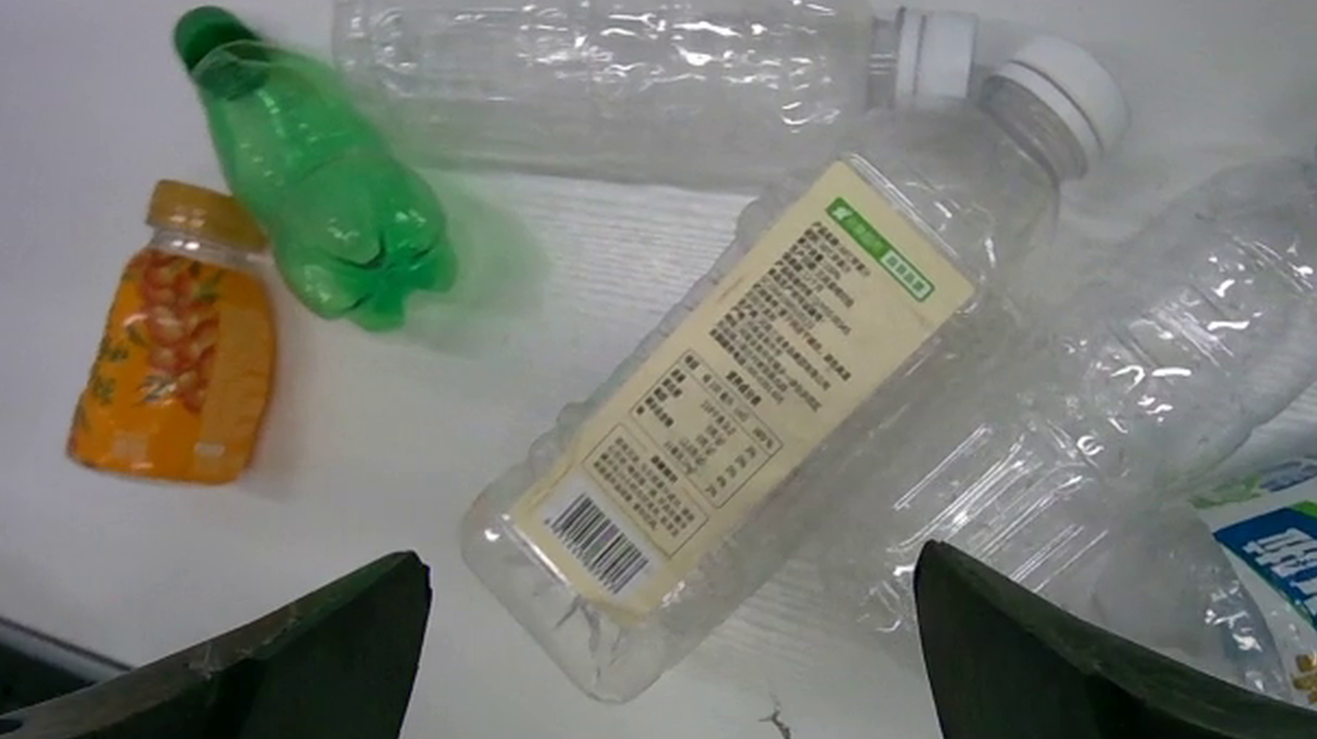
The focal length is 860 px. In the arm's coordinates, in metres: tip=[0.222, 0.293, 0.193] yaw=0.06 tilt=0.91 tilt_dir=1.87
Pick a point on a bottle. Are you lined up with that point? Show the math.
Bottle: pixel (718, 64)
Where the gripper would land if lowered vertically: (783, 529)
Gap right in the image ≈ -0.025 m
Gap up in the image ≈ 0.149 m
Image right, in the arm's axes = (cos(yaw), sin(yaw)) = (cos(0.06), sin(0.06)) = (0.998, 0.060)
Image up, in the arm's axes = (-sin(yaw), cos(yaw)) = (-0.060, 0.998)
Move = gap right · image right + gap up · image up = -0.025 · (0.998, 0.060) + 0.149 · (-0.060, 0.998) = (-0.034, 0.147) m
New position = tip + move = (0.222, 0.293) + (-0.034, 0.147) = (0.188, 0.440) m
Distance to move = √((-0.034)² + 0.147²) = 0.151 m
Lined up (within 0.02 m)? 0.151 ≥ 0.02, so no
